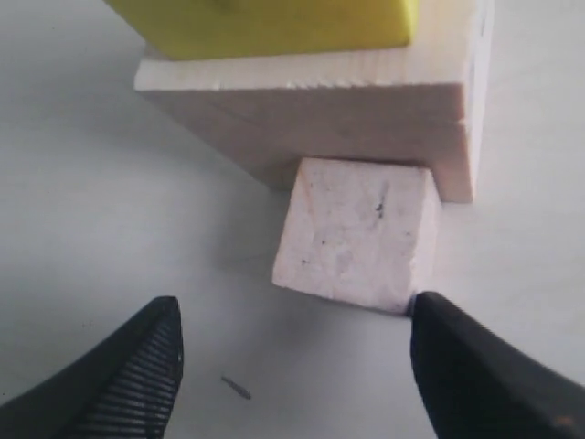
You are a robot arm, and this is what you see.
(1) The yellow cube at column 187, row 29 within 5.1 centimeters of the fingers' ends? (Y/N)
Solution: N.
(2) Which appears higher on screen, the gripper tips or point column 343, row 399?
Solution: The gripper tips.
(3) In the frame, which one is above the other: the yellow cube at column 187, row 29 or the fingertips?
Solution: The yellow cube at column 187, row 29.
